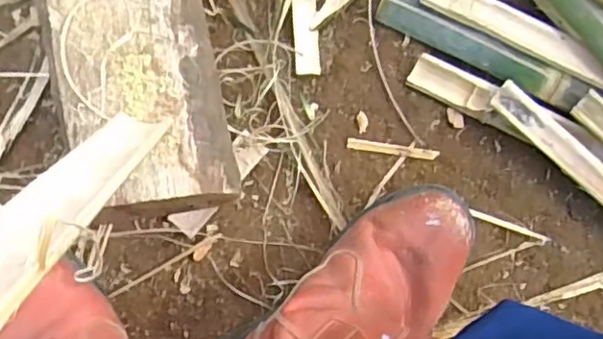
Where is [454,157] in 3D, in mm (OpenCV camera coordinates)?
(155, -13, 634)

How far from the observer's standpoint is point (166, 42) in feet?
1.637

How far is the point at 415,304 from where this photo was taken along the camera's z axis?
0.564m

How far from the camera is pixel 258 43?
625mm

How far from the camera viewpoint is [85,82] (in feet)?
1.602

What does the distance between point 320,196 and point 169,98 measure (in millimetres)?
191

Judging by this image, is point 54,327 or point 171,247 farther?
point 171,247

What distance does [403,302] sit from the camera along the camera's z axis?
0.547 meters

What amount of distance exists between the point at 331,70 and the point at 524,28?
0.647 ft

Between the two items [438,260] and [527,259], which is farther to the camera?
[527,259]

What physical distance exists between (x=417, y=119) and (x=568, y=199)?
0.177 m

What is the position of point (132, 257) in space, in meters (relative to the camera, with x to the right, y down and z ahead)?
(-0.160, 0.084, 0.611)

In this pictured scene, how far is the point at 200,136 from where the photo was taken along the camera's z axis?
491 millimetres

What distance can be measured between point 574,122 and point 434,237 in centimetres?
20.0

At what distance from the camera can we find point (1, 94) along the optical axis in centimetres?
62.4

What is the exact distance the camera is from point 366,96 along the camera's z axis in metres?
0.630

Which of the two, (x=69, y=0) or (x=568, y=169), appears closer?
(x=69, y=0)

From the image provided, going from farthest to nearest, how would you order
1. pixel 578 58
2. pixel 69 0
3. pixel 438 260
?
pixel 578 58 → pixel 438 260 → pixel 69 0

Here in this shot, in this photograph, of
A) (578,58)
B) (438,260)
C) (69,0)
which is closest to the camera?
(69,0)

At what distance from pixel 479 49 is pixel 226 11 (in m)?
0.255

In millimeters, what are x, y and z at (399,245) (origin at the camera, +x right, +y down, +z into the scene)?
(86, 67, 549)

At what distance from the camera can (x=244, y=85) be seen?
24.64 inches

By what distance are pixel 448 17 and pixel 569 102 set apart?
14.7cm
